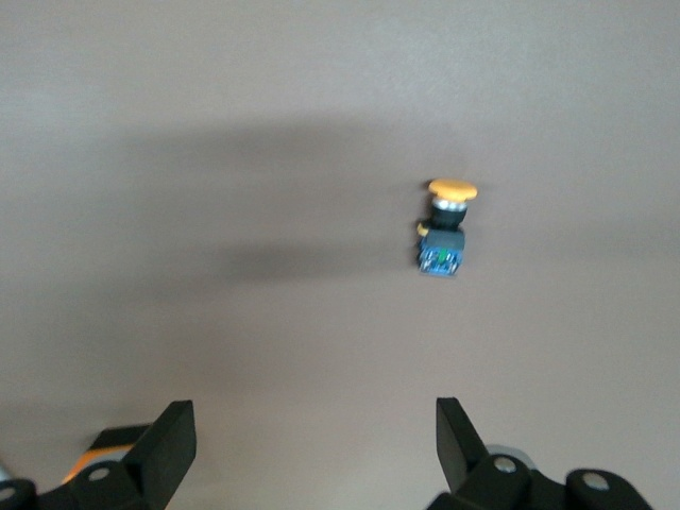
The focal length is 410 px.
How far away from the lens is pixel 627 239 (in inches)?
14.56

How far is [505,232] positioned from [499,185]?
0.043 m

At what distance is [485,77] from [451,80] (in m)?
0.027

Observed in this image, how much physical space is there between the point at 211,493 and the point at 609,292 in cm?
48.8

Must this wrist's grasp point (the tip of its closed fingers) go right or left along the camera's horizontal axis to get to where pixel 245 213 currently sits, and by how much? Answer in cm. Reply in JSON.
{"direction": "left", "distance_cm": 7.5}

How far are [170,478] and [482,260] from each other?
0.318 meters

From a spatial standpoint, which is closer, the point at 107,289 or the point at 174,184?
the point at 174,184

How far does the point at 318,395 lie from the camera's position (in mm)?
434

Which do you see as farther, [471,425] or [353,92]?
[353,92]

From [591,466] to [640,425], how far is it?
0.072 m

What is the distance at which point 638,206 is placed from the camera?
35.9 centimetres

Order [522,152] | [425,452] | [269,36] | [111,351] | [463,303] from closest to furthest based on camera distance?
1. [269,36]
2. [522,152]
3. [463,303]
4. [111,351]
5. [425,452]

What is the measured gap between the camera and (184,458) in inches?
5.51

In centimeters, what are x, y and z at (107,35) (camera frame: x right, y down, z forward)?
(-18.4, -17.4, 32.0)

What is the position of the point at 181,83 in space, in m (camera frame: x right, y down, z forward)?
(-0.131, -0.141, 0.331)

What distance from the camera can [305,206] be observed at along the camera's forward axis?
1.198 feet

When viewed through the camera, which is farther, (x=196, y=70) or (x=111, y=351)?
(x=111, y=351)

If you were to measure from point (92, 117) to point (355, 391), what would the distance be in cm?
35.3

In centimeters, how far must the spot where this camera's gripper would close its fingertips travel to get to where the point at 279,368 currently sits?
27.0

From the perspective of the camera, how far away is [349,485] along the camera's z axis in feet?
1.565

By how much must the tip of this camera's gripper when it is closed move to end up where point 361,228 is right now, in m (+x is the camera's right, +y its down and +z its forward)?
(0.028, -0.085, 0.208)

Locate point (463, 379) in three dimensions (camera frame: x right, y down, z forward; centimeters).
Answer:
(12.5, 12.8, 42.4)

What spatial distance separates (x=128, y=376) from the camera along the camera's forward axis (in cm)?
43.0

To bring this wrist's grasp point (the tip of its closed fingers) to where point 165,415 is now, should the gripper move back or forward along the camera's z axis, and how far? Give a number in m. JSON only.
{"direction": "back", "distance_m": 0.028}

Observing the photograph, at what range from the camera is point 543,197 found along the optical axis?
0.358 metres

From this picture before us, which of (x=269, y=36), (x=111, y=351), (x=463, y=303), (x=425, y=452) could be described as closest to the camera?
(x=269, y=36)

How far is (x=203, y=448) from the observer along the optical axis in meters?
0.461
